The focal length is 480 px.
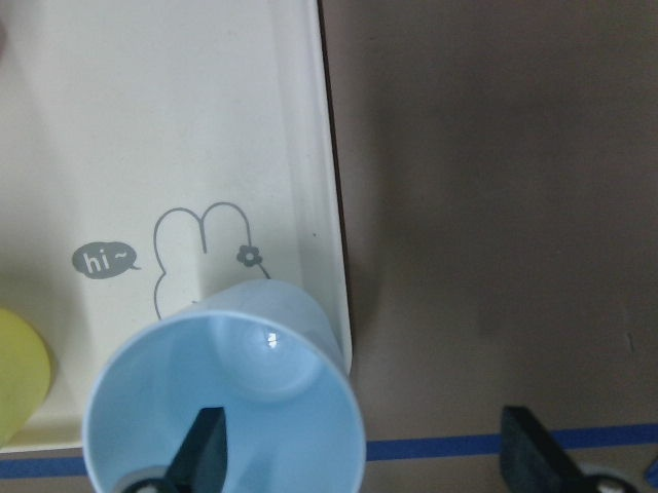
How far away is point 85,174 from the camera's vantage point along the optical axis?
201mm

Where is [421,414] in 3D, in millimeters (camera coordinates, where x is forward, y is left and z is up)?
(218, -41, -76)

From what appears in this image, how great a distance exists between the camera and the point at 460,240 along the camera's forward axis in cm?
20.4

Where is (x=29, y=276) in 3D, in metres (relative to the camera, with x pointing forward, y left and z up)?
(0.208, 0.132, -0.012)

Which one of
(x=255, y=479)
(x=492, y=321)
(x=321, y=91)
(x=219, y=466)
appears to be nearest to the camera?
(x=219, y=466)

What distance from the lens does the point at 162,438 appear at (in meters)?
0.162

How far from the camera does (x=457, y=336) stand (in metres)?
0.211

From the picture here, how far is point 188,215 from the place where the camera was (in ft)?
0.666

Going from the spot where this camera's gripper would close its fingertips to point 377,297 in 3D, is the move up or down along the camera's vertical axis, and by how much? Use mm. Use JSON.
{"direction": "up", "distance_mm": 36}

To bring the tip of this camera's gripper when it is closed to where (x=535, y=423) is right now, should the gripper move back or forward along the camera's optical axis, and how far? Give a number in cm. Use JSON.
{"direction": "back", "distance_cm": 2.7}

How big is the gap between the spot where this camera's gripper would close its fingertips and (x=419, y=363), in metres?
0.061

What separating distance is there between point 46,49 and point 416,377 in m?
0.209

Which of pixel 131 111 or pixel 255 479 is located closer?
pixel 255 479

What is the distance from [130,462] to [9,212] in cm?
12.6

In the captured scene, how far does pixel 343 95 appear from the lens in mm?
195

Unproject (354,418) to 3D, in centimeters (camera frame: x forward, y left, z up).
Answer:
(13.6, -0.6, -4.9)

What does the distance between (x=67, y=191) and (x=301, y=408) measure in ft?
0.443

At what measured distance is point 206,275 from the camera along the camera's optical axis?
20.8 cm

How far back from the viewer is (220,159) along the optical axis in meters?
0.199

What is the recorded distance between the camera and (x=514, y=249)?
0.204 meters

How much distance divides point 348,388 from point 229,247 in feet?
0.309

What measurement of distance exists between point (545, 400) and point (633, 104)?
0.433ft

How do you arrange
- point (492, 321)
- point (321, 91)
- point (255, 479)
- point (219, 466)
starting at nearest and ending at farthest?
point (219, 466)
point (255, 479)
point (321, 91)
point (492, 321)

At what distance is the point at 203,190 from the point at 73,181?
0.055 metres

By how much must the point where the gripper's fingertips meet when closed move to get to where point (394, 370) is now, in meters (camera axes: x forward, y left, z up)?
(0.055, -0.016, 0.003)

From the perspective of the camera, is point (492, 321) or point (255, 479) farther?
point (492, 321)
